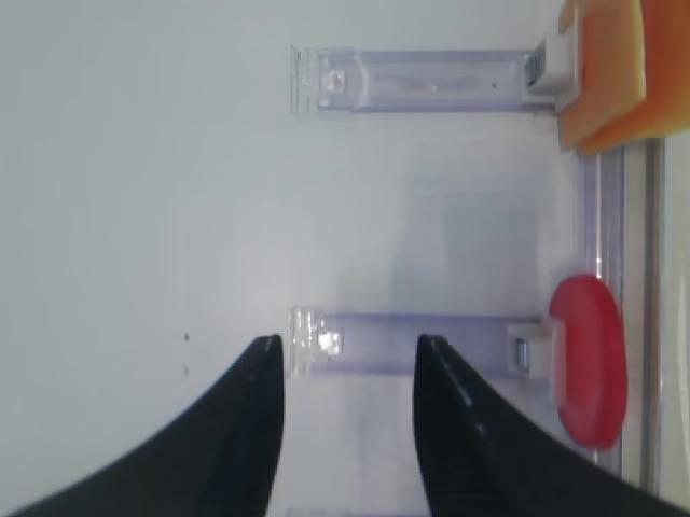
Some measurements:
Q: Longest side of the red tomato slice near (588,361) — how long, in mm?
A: 79 mm.
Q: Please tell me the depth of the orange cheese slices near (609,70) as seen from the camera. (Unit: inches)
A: 9.4 in.
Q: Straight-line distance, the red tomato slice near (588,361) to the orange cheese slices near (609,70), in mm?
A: 132 mm.
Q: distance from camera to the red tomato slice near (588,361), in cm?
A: 24.5 cm.
